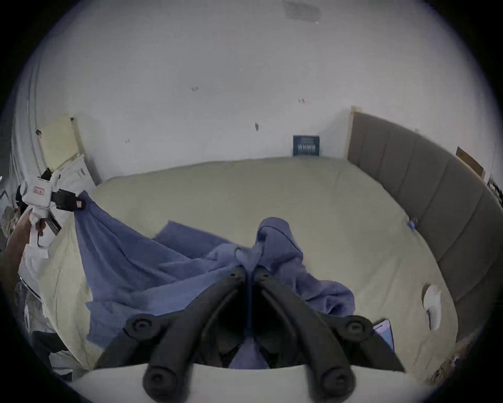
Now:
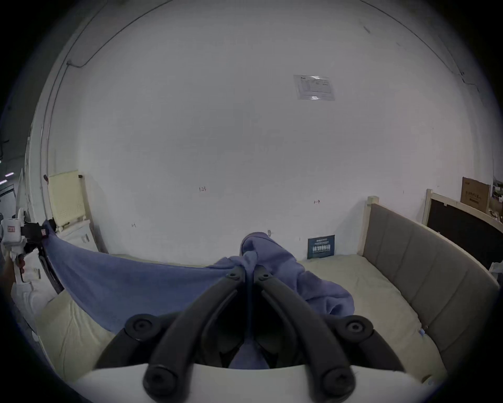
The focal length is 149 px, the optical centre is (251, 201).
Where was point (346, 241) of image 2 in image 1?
[331, 144]
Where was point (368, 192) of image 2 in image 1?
[351, 102]
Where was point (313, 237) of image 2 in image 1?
[298, 134]
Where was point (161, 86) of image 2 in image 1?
[154, 17]
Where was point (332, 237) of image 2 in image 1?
[317, 138]
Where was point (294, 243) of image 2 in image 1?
[280, 139]
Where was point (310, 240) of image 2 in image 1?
[295, 137]
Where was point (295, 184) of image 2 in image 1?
[280, 83]
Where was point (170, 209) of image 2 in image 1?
[162, 114]
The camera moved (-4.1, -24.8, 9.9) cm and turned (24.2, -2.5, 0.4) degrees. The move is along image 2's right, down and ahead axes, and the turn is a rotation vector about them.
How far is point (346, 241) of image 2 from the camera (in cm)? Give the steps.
Match in image 1: (331, 144)
Lens distortion: too large to triangulate
Depth by eye ≈ 82.3 cm
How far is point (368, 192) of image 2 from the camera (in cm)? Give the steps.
Match in image 1: (351, 102)
Lens distortion: too large to triangulate
Depth by eye ≈ 74.7 cm
